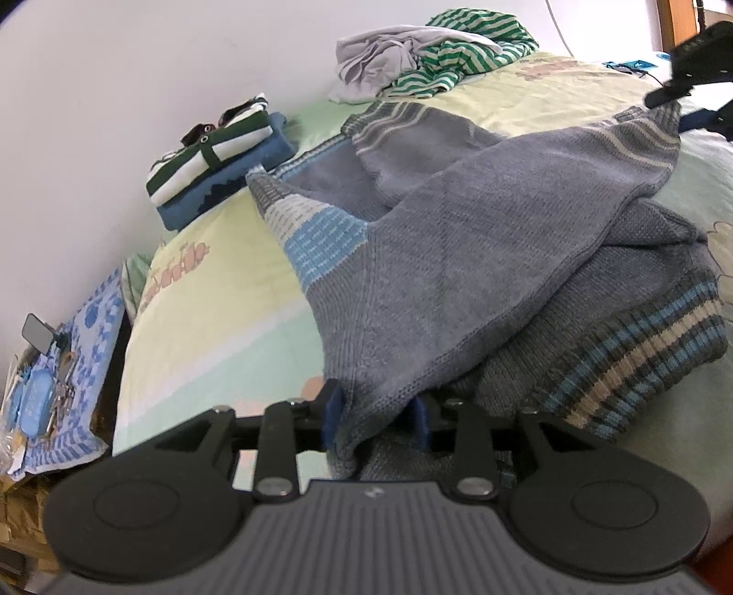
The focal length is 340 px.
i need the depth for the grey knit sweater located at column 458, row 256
16 centimeters
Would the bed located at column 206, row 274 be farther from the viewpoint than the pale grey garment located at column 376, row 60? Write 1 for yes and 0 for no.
0
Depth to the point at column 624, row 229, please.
15 centimeters
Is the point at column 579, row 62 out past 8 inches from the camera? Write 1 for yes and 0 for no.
1
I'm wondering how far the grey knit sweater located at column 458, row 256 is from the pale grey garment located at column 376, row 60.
50 centimeters
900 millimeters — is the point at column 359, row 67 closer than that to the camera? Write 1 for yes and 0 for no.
1
